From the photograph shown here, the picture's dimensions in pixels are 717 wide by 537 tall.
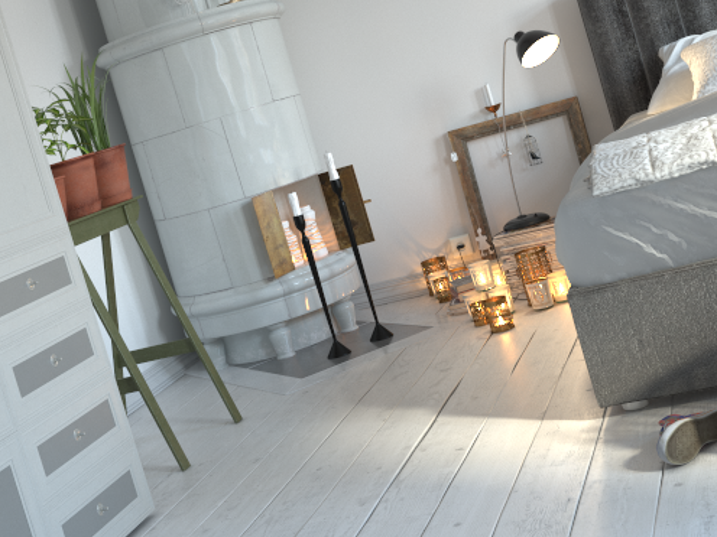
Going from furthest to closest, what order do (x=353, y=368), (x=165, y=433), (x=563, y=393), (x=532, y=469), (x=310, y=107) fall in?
(x=310, y=107) → (x=353, y=368) → (x=165, y=433) → (x=563, y=393) → (x=532, y=469)

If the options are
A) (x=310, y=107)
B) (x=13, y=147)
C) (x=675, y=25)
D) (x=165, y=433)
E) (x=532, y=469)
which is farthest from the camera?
(x=310, y=107)

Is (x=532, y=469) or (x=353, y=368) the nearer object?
(x=532, y=469)

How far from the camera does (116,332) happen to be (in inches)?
145

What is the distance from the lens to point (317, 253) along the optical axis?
4.97 meters

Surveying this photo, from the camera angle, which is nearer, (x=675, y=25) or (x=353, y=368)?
(x=353, y=368)

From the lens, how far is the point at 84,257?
4723 millimetres

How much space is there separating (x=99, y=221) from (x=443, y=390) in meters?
1.15

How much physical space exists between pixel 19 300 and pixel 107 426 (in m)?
0.44

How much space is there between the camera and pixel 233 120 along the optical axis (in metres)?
4.74

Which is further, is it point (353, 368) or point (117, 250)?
point (117, 250)

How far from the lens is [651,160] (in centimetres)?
297

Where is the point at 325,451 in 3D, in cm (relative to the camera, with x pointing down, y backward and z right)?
(49, -348, -9)

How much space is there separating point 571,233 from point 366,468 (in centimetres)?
77

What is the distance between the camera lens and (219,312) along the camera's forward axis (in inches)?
190

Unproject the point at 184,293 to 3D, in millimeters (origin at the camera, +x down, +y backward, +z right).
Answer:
(99, -4980, -680)

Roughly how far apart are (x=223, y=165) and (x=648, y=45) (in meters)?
1.63

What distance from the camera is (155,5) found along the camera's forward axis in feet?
15.5

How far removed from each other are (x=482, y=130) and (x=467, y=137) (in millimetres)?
70

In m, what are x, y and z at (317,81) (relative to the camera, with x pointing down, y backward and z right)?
(-0.79, -5.37, -0.17)

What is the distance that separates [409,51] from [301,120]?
0.60 metres

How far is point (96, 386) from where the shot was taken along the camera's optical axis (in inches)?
125

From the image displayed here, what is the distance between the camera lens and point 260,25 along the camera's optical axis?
483cm
